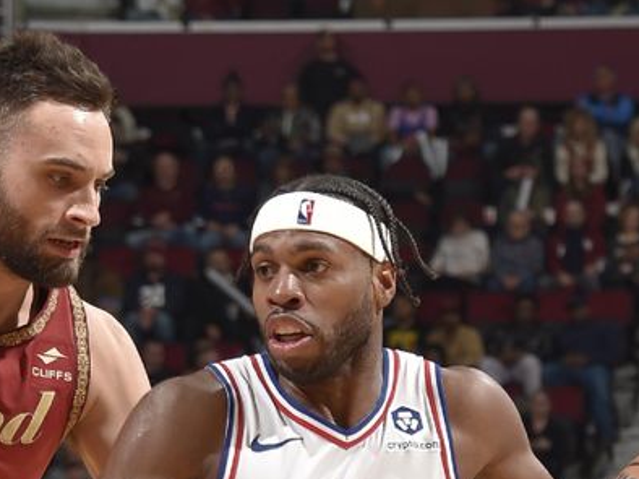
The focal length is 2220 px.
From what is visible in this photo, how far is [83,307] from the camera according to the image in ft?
17.7

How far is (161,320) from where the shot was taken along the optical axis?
17.3 meters

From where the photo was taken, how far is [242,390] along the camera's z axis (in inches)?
194

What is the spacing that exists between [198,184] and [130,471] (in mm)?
15003

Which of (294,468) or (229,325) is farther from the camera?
(229,325)

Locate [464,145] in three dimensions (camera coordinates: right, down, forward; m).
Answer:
(1.29, -0.83, 19.75)

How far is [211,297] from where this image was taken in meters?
17.7

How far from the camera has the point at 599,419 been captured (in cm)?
1664

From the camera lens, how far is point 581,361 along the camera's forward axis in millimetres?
16925

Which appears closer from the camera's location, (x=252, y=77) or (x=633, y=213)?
(x=633, y=213)

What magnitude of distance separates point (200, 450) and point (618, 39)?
686 inches

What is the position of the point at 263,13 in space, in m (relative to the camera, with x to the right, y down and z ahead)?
(-0.56, -2.26, 22.46)

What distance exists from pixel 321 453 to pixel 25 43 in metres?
1.17

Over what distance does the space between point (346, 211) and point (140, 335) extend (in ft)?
40.7

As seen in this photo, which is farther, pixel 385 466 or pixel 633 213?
pixel 633 213

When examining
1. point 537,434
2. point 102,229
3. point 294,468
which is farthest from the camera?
point 102,229

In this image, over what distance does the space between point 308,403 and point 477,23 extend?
17.5 metres

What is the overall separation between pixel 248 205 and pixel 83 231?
13957mm

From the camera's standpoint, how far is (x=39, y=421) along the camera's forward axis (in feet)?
16.8

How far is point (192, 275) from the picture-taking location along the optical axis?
18075 millimetres

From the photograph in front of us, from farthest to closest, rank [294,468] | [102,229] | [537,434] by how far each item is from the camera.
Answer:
[102,229] → [537,434] → [294,468]

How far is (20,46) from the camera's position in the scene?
5.13 meters

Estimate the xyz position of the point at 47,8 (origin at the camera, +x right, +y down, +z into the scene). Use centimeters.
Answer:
(-275, -233, 2276)
